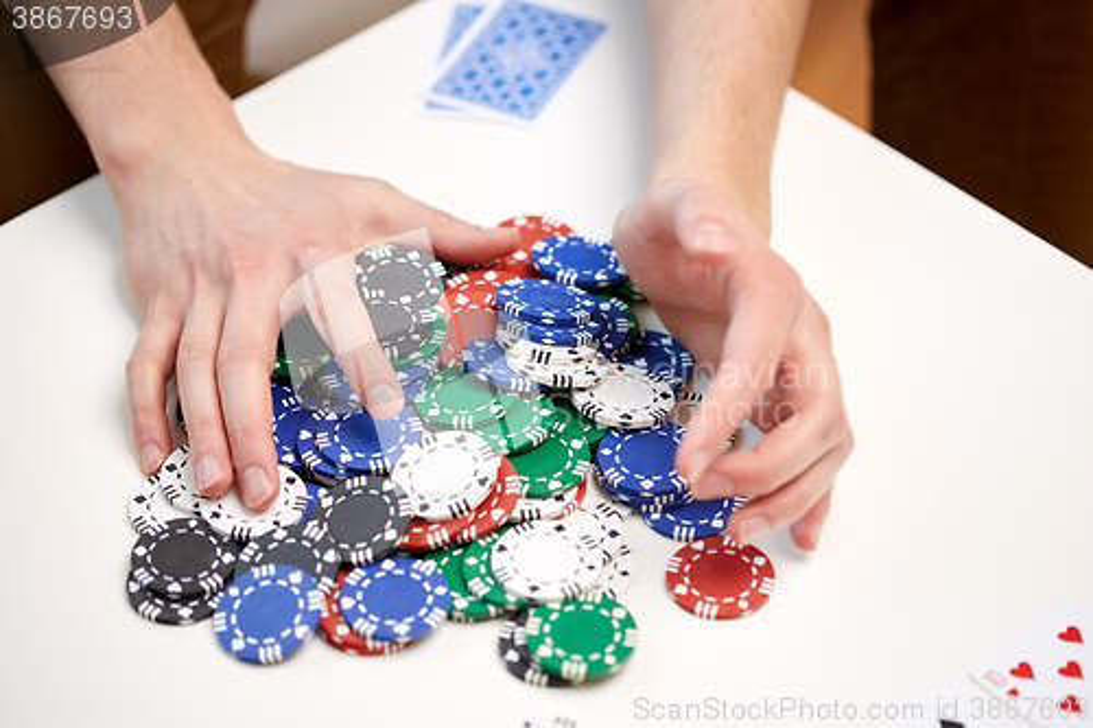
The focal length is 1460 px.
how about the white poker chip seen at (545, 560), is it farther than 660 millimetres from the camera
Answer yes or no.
No
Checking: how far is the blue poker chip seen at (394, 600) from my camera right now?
513 millimetres
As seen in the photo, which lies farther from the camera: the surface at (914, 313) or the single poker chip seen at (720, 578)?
The surface at (914, 313)
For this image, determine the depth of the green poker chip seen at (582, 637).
505 millimetres
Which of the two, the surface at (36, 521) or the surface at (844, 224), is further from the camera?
The surface at (844, 224)
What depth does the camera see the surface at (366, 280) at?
621 millimetres
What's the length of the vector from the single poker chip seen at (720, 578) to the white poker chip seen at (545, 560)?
64 millimetres
